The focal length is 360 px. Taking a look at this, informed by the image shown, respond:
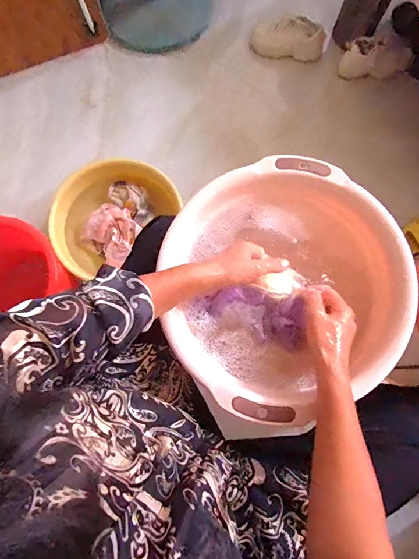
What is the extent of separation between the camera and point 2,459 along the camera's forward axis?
8.58 inches

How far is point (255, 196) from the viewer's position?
0.593 meters

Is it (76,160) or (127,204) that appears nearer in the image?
(127,204)

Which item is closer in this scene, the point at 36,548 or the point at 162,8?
the point at 36,548

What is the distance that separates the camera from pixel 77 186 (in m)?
1.024

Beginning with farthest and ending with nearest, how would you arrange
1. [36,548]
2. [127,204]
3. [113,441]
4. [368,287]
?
[127,204]
[368,287]
[113,441]
[36,548]

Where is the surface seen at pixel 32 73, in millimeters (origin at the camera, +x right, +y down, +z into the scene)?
(-606, -703, 1246)

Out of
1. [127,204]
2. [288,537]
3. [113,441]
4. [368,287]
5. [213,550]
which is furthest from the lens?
[127,204]

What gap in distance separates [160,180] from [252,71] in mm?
578

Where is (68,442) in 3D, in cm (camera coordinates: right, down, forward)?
(-10.2, 11.8, 26.4)

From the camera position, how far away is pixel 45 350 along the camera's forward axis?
1.171 ft

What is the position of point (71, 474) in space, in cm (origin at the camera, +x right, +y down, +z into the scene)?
(-9.3, 13.2, 24.6)

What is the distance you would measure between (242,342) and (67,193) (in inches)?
28.40

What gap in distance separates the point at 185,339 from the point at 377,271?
30.3cm

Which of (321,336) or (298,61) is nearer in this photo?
(321,336)

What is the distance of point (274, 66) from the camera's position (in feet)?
4.172

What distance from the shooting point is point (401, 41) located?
3.623 ft

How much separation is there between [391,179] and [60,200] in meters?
1.025

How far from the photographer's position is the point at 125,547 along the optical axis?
0.785ft

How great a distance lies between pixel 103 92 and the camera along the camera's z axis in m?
1.247

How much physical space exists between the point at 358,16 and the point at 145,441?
135.9 centimetres

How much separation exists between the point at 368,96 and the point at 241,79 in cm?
43.0

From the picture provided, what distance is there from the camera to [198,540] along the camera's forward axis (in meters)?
0.267
